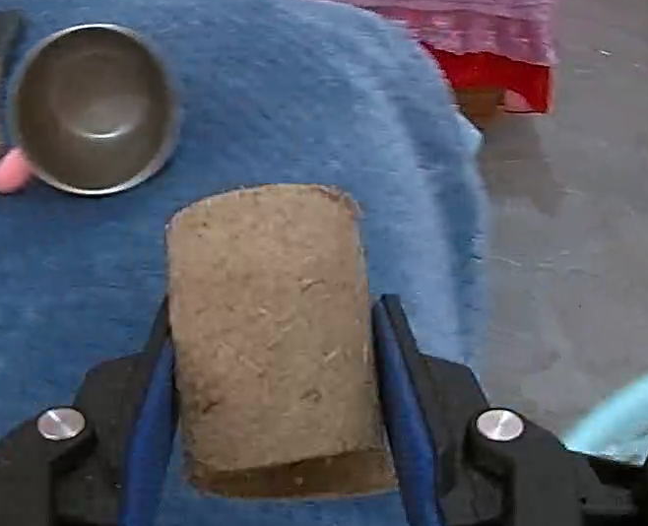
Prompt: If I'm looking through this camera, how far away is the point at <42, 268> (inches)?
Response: 9 in

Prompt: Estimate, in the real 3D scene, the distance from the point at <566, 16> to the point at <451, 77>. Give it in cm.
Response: 99 cm

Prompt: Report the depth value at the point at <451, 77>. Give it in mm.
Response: 1018 mm

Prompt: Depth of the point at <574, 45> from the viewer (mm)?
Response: 1553 mm

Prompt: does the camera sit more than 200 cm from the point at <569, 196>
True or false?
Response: False

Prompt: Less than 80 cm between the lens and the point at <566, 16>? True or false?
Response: False

